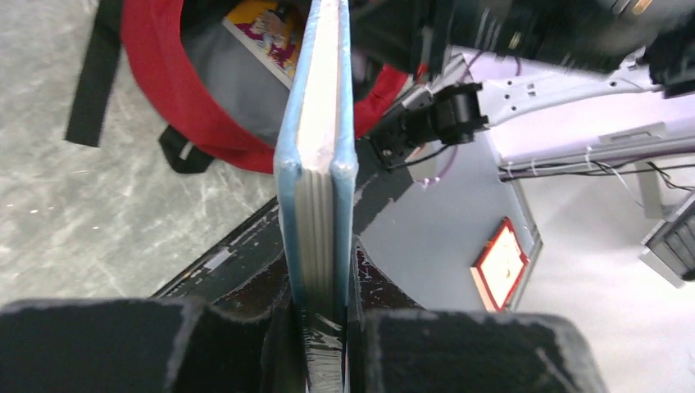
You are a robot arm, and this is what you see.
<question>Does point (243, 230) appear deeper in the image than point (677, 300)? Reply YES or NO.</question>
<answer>NO</answer>
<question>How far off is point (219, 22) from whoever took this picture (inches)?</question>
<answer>15.9</answer>
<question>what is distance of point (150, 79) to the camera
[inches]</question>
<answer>12.9</answer>
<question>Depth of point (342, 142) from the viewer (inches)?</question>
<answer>2.6</answer>
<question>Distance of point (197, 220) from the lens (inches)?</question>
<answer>14.8</answer>
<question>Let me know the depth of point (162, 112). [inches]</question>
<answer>13.4</answer>
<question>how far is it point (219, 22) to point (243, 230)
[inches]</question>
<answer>9.5</answer>
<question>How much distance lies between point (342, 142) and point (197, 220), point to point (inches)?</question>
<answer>13.7</answer>
